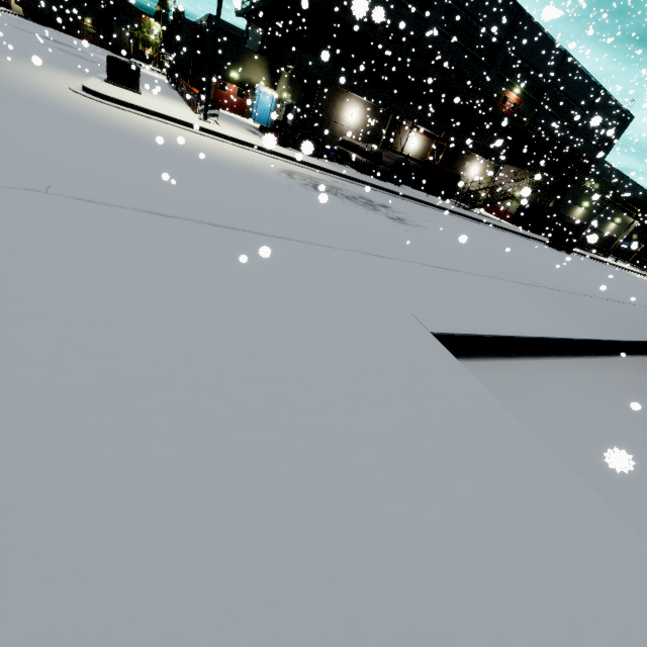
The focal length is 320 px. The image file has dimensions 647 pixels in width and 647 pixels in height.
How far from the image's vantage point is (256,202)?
7656mm

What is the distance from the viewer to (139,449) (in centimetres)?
172

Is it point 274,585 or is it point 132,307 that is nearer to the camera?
point 274,585

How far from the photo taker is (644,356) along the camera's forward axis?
8.89 metres

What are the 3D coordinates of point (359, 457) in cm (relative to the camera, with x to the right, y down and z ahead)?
(24, 90, 217)

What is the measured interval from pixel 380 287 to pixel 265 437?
341cm

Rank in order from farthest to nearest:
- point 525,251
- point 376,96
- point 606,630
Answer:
point 376,96, point 525,251, point 606,630

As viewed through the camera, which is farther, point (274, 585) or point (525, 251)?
point (525, 251)

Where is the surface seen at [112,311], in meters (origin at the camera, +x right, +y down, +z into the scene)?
(-1.64, -0.09, 2.51)

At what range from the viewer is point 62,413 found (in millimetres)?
1738

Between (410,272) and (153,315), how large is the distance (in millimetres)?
4785

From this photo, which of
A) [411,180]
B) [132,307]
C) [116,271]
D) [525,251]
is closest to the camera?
[132,307]

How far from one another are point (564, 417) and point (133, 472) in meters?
5.28

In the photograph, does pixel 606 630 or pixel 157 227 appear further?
pixel 157 227

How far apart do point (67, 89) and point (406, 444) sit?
1648cm

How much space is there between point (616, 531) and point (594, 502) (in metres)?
0.21

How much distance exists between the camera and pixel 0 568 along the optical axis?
1.19 metres

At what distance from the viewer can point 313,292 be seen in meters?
4.02

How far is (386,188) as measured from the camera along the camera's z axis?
18.9 meters

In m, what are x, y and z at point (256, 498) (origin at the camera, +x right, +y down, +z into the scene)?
(-0.35, 0.93, 1.71)

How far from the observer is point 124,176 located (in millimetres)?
6051

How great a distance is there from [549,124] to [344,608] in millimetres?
47383

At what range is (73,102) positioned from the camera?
10109mm
